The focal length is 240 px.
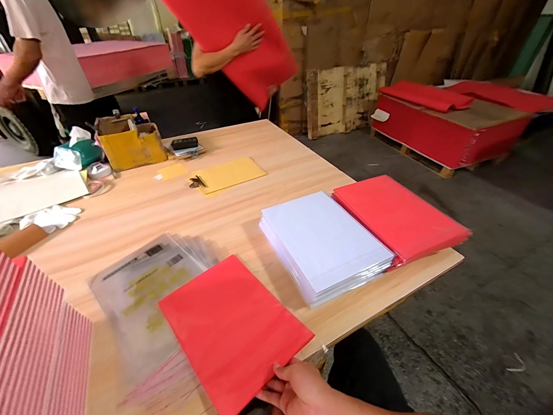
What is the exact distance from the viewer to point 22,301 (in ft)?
1.19

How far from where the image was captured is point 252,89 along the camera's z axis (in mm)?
1611

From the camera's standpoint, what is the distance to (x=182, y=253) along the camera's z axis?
2.185 feet

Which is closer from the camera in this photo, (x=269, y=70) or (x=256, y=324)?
(x=256, y=324)

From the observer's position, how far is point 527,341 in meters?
1.24

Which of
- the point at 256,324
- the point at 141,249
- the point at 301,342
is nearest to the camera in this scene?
the point at 301,342

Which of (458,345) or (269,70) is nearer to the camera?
(458,345)

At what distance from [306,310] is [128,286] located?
431 mm

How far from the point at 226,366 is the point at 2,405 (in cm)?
29.4

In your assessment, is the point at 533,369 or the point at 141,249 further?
the point at 533,369

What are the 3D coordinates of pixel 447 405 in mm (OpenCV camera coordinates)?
(723, 835, 1027)

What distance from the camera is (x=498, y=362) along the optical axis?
3.797 ft

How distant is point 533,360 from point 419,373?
58.9 centimetres

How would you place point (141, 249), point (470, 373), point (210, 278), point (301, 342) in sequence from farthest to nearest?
point (470, 373), point (141, 249), point (210, 278), point (301, 342)

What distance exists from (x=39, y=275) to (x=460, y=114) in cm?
280.7

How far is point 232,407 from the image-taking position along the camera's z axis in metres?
0.39

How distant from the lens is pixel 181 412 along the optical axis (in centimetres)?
41.0

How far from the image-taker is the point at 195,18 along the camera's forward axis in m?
1.15

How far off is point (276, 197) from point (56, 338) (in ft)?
2.03

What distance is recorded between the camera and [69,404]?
0.38 m

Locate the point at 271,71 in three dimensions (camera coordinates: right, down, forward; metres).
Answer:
(-0.030, -0.861, 1.540)

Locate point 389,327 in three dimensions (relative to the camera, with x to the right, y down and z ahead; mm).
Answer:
(601, 637, 1290)

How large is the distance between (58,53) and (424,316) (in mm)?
2576
